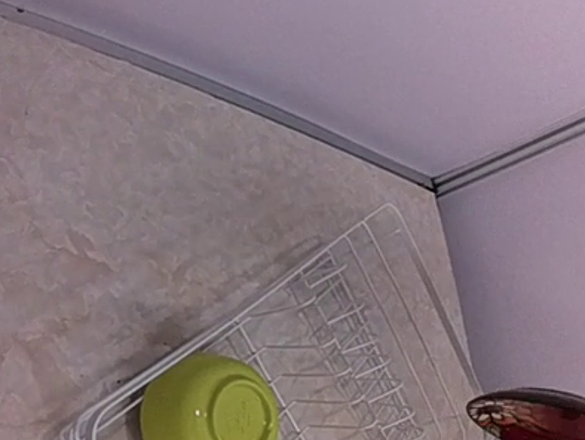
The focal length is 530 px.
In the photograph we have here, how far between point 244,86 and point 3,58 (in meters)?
0.309

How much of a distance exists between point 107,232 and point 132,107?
136mm

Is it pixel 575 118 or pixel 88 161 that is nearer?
pixel 88 161

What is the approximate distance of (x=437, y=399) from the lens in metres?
0.703

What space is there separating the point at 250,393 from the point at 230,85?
1.287 ft

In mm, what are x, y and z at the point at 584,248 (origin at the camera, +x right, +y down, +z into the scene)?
(493, 47, 794)

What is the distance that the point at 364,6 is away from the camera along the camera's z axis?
527mm

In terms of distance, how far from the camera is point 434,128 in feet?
2.636

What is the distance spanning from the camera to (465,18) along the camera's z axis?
0.559 metres

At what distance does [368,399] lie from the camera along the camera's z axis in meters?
0.591

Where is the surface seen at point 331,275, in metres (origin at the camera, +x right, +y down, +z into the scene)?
(0.047, 0.066, 0.620)

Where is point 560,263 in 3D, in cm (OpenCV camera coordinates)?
(45.9, 7.3, 81.9)

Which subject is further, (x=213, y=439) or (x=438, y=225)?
(x=438, y=225)

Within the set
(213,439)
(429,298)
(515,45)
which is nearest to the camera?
(213,439)

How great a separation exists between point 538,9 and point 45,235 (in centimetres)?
57.8

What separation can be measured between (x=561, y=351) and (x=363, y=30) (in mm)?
614

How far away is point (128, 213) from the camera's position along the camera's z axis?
1.443ft

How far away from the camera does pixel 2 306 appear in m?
0.328

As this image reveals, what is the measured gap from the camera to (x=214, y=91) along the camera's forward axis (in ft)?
1.950

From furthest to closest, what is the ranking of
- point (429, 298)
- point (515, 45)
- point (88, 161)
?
point (429, 298) → point (515, 45) → point (88, 161)

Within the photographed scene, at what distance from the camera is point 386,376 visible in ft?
2.073

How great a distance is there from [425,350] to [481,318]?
0.238m

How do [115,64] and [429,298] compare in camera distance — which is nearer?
[115,64]
